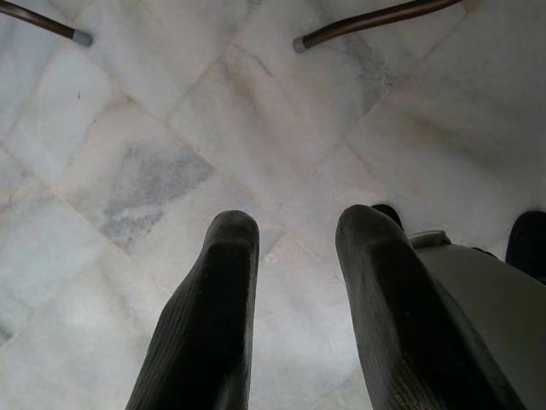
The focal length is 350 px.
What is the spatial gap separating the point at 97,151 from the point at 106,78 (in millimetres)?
150

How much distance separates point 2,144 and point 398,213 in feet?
2.724

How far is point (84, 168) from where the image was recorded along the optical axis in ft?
2.343

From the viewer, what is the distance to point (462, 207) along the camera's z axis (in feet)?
2.051

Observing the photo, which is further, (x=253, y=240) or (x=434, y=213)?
(x=434, y=213)

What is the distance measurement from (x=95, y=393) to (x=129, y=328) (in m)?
0.168

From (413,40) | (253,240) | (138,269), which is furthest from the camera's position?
(138,269)

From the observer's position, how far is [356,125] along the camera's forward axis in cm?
64.3

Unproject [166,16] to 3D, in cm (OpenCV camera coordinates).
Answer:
(-21.3, -36.7, 67.9)

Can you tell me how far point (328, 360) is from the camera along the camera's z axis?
66.2cm

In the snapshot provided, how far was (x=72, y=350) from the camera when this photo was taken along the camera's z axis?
73.7cm

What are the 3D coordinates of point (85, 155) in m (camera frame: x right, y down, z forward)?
(-0.392, -0.099, 0.713)

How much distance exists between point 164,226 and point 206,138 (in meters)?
0.196

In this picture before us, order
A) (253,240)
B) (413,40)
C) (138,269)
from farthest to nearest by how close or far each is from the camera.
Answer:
(138,269) > (413,40) > (253,240)

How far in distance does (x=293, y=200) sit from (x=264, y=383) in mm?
364

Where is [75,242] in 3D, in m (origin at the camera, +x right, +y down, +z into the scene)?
(-0.420, 0.082, 0.724)

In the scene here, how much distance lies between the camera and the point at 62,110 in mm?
716

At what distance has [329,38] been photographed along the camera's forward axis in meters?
0.616

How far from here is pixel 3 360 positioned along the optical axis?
0.758m

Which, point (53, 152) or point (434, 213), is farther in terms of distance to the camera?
point (53, 152)

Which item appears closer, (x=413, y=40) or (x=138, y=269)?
(x=413, y=40)

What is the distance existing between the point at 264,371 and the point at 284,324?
0.103 m

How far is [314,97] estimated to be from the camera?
649mm
